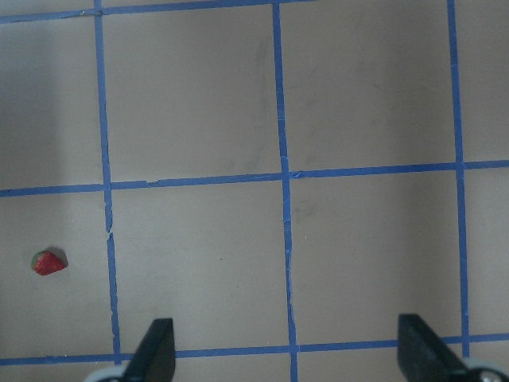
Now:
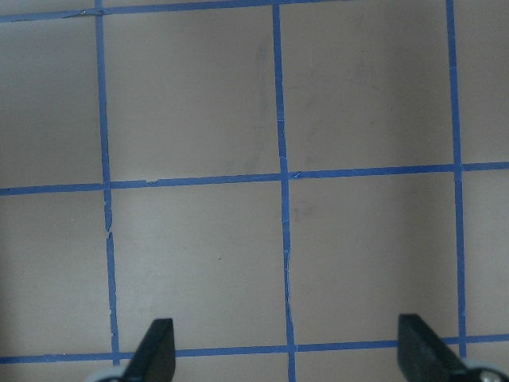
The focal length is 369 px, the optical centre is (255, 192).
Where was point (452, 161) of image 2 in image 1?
[453, 160]
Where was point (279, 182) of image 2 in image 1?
[280, 182]
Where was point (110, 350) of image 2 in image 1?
[111, 351]
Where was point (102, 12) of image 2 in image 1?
[102, 12]
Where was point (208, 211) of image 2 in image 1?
[209, 211]
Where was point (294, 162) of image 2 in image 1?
[295, 162]
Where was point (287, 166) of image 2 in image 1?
[288, 166]
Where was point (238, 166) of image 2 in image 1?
[238, 166]
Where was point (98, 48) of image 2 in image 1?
[97, 48]
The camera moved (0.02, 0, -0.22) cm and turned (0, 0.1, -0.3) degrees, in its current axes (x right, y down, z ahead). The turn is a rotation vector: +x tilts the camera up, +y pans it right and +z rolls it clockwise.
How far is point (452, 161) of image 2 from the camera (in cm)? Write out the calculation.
In image 1: (453, 160)
Lens distortion: small
With the camera's turn undone = (453, 160) rotated by (0, -0.1, 0.3) degrees = (452, 161)
Shift in x = 452 - 452 = 0 px, too small to triangulate
Estimated depth: about 49.9 cm
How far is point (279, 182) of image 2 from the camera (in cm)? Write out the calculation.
In image 1: (280, 182)
Lens distortion: small
With the camera's turn undone = (280, 182) rotated by (0, -0.1, 0.3) degrees = (279, 182)
Shift in x = 279 - 279 = 0 px, too small to triangulate
Estimated depth: about 50.2 cm
